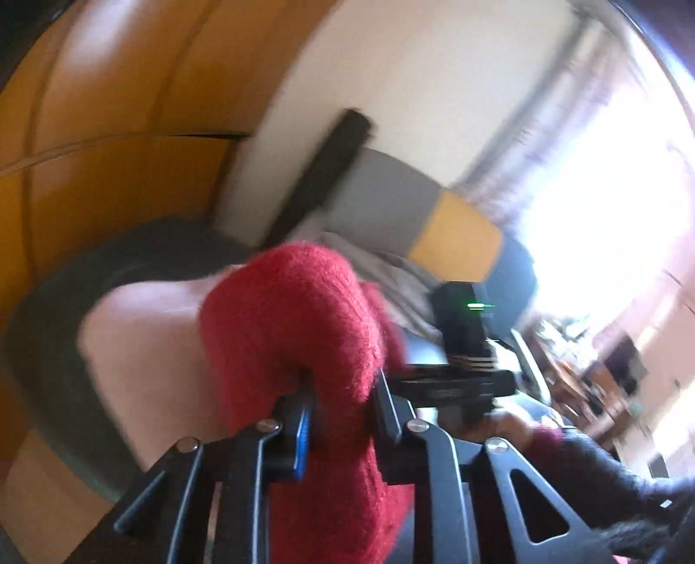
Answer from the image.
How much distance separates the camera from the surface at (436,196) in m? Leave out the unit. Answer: 1.038
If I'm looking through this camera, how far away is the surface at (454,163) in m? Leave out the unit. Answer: 1.130
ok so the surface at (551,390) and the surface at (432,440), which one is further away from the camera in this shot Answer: surface at (551,390)
